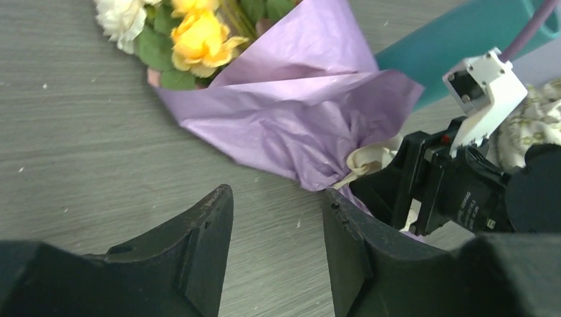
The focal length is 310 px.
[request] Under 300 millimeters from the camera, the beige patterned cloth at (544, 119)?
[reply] No
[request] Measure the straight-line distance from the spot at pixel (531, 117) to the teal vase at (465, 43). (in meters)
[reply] 0.387
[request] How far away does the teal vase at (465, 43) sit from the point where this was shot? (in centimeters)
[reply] 31.0
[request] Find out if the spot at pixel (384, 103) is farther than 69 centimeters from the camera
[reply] No
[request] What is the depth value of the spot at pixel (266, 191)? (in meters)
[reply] 0.344
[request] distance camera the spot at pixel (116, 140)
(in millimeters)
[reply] 279
